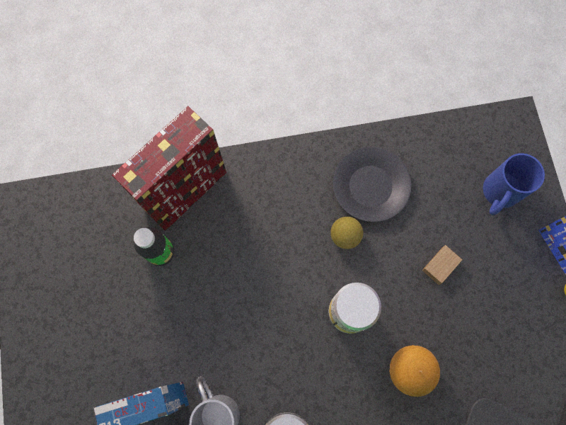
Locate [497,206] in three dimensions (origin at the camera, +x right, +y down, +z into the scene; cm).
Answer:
(36.3, -1.0, 95.1)

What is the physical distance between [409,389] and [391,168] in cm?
38.7

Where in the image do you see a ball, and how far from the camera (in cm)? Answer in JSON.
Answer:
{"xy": [347, 232], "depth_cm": 95.7}

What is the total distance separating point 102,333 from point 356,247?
0.468 m

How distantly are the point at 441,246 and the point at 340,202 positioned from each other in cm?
19.7

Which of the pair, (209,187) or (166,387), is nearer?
(166,387)

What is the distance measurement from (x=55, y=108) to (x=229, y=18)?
0.662 metres

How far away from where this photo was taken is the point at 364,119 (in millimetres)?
1851

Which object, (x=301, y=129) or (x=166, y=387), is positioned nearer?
(x=166, y=387)

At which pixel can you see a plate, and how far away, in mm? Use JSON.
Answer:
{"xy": [372, 184], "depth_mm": 1033}

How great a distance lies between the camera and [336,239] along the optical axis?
3.174 ft

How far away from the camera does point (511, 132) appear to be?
106.2cm

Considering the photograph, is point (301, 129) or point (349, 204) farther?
point (301, 129)

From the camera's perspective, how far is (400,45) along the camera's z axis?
75.55 inches

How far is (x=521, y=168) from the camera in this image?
39.22 inches

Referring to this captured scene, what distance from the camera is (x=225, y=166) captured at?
41.19 inches

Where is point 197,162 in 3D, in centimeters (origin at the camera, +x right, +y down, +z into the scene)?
(-13.6, -7.9, 89.2)

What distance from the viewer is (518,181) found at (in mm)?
1029

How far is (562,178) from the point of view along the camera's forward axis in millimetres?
1799
